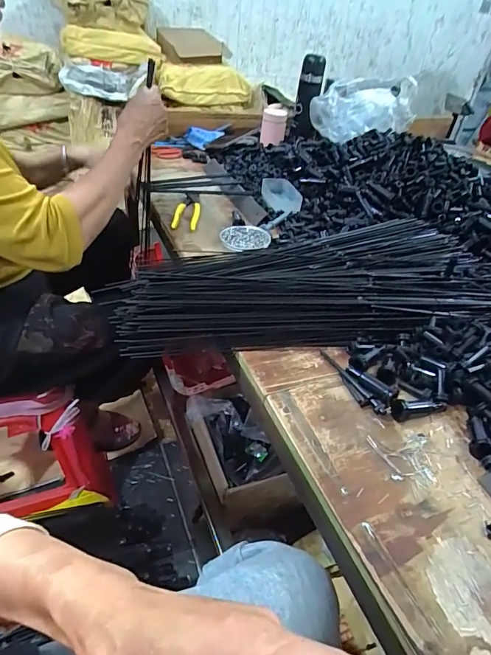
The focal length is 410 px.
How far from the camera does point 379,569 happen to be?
1.114 feet

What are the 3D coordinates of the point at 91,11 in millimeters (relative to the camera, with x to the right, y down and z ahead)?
(-677, -1385, 1807)

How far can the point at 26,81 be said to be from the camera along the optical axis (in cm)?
182.4

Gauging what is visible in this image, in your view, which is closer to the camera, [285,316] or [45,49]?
[285,316]

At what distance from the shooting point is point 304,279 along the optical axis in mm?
594

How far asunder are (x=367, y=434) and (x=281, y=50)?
2.56 metres

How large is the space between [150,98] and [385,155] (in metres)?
0.50

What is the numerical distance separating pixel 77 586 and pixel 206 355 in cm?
109.8

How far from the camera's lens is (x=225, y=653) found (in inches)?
6.55

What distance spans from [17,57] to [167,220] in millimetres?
1560

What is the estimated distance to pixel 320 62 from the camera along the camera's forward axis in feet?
3.51

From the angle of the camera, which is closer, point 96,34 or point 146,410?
point 146,410

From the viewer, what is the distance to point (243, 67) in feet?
7.89

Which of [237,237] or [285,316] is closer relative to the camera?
[285,316]

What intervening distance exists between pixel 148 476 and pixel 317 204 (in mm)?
864

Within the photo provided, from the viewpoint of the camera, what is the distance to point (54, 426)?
0.86 meters

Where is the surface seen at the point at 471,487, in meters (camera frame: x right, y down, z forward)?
(0.222, 0.157, 0.406)

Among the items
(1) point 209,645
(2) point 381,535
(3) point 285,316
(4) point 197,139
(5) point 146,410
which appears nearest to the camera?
(1) point 209,645

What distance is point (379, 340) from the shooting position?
543mm

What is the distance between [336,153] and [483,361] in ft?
2.10

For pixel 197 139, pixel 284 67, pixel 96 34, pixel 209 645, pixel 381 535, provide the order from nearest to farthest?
1. pixel 209 645
2. pixel 381 535
3. pixel 197 139
4. pixel 96 34
5. pixel 284 67

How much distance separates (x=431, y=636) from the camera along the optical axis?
0.31 m

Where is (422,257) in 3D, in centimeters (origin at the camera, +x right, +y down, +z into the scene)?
(27.7, -11.0, 64.5)
